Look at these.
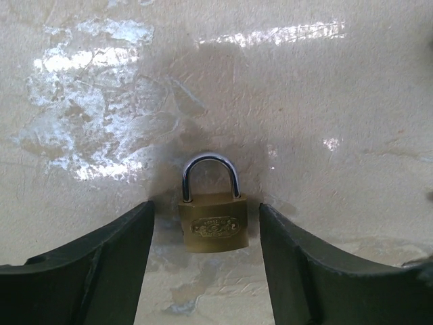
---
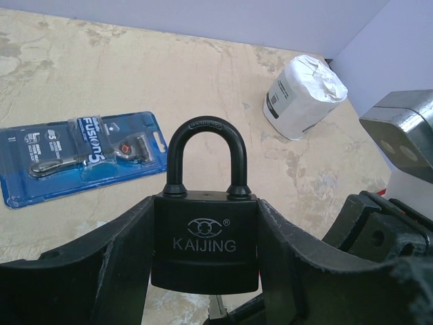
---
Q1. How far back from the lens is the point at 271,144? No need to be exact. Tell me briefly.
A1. The point at 271,144 is at a depth of 0.49m.

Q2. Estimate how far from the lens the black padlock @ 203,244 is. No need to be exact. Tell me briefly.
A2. Measured from the camera, the black padlock @ 203,244 is 0.12m away.

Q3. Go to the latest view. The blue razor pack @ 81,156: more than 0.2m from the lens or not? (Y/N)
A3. Y

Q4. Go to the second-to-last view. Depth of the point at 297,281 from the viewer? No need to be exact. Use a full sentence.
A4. Looking through the camera, the point at 297,281 is about 0.08m away.

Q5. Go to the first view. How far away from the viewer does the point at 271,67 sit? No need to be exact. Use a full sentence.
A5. The camera sees the point at 271,67 at a depth of 0.13m.

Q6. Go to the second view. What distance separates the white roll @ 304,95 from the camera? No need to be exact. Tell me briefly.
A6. From the lens, the white roll @ 304,95 is about 0.43m away.

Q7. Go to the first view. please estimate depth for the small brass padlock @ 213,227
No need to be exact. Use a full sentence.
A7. The camera is separated from the small brass padlock @ 213,227 by 0.14m.

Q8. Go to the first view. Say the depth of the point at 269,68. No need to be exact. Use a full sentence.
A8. The estimated depth of the point at 269,68 from the camera is 0.13m.

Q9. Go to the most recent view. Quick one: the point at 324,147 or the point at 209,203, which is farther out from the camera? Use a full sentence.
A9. Of the point at 209,203 and the point at 324,147, the camera is farther from the point at 324,147.

